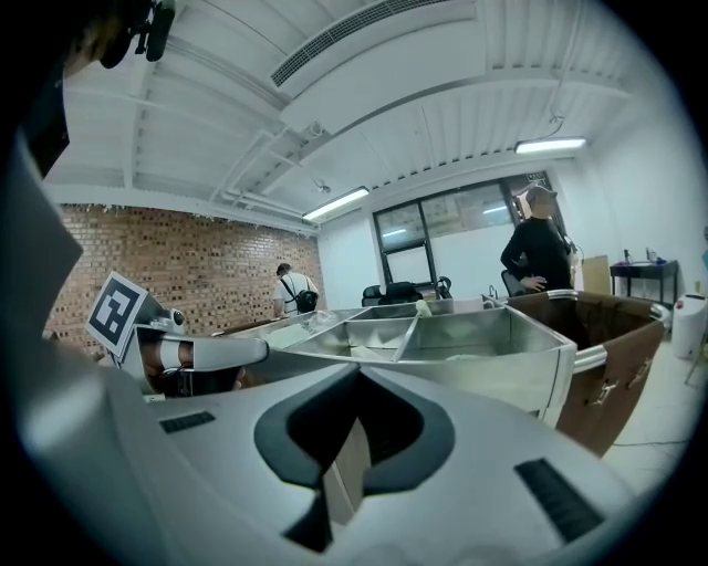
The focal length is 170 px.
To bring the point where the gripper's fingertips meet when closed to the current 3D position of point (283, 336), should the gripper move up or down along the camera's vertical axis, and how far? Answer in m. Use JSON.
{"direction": "down", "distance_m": 0.101}

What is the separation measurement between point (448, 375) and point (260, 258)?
2.910 m

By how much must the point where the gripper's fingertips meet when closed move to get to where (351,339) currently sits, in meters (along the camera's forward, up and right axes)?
(0.362, -0.122, -0.003)

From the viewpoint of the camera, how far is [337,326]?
0.445 m

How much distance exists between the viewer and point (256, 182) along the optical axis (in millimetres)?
2067

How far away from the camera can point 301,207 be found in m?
3.109

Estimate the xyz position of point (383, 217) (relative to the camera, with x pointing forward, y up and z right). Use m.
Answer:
(3.299, 1.310, 0.594)

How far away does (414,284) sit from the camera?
306.9cm

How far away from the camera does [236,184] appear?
1943 mm

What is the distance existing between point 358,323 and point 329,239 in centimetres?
342.9

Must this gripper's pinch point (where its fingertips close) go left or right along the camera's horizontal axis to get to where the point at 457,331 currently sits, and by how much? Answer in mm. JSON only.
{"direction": "right", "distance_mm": 247}

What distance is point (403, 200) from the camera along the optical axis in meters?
2.926

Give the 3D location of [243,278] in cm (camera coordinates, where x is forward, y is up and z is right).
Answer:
(222.0, 3.2, -165.9)

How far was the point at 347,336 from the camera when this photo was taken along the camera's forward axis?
47.2 cm

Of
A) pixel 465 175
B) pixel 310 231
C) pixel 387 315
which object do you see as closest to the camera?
pixel 387 315

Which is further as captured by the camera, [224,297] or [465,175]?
[465,175]

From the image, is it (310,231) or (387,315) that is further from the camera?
(310,231)

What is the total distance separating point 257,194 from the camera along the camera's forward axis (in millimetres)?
2108

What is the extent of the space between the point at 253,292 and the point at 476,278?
144.52 inches

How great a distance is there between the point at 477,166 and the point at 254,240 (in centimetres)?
379.7

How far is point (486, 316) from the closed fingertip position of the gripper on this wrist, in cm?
37.4

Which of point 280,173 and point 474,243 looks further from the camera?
point 474,243

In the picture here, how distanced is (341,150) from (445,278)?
2.026 meters

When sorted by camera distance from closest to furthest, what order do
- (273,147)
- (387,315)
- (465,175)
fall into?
(387,315), (273,147), (465,175)

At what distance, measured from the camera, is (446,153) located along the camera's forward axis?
193.0 centimetres

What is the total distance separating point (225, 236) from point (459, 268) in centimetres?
382.0

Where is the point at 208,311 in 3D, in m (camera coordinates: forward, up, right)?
(1.723, -0.403, -1.891)
